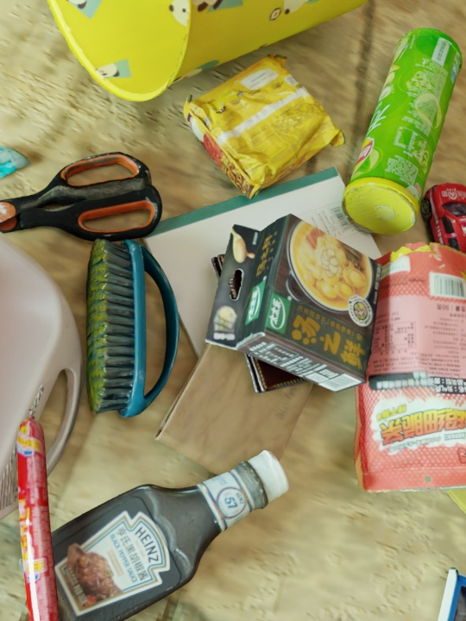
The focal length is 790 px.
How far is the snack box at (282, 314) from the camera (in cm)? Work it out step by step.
Edges: (221, 269), (373, 327)
Actual size parallel to the image plane ≈ 13.3 cm
Apparent size = sqrt((373 - 221)^2 + (327 - 269)^2) = 163 px
Distance from the camera = focal length * actual size / apparent size = 790 * 13.3 / 163 = 64.5 cm
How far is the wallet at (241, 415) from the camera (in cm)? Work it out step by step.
Edges: (180, 393), (288, 441)
Actual size parallel to the image plane ≈ 9.6 cm
Apparent size = sqrt((288 - 180)^2 + (441 - 393)^2) = 118 px
Distance from the camera = focal length * actual size / apparent size = 790 * 9.6 / 118 = 64.3 cm
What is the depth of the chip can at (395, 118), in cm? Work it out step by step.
Edges: (439, 29), (372, 233)
Actual size parallel to the image plane ≈ 20.7 cm
Apparent size = sqrt((439 - 372)^2 + (233 - 29)^2) = 215 px
Distance from the camera = focal length * actual size / apparent size = 790 * 20.7 / 215 = 76.1 cm
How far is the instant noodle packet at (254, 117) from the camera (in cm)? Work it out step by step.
Edges: (209, 155), (311, 95)
Actual size parallel to the image plane ≈ 11.0 cm
Apparent size = sqrt((311 - 209)^2 + (155 - 95)^2) = 118 px
Distance from the camera = focal length * actual size / apparent size = 790 * 11.0 / 118 = 73.6 cm
